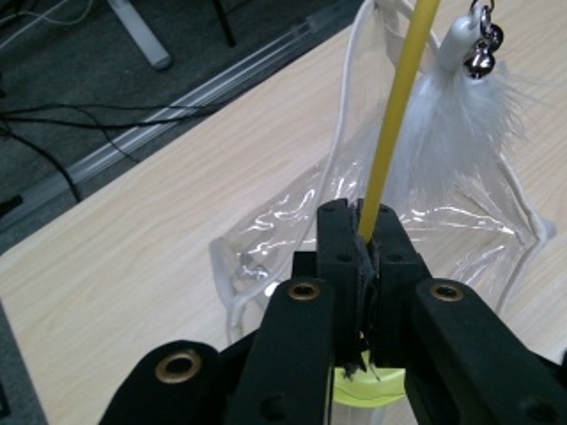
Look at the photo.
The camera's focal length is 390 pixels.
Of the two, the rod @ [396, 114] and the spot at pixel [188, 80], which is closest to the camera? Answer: Closer: the rod @ [396, 114]
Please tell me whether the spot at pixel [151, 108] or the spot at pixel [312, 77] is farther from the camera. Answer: The spot at pixel [151, 108] is more distant.
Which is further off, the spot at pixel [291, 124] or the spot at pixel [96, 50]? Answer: The spot at pixel [96, 50], it's more distant.
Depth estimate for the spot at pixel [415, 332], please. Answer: Roughly 75 mm.
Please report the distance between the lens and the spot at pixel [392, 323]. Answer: About 83 mm.
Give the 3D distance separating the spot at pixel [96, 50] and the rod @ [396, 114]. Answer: It comes to 1708 mm.
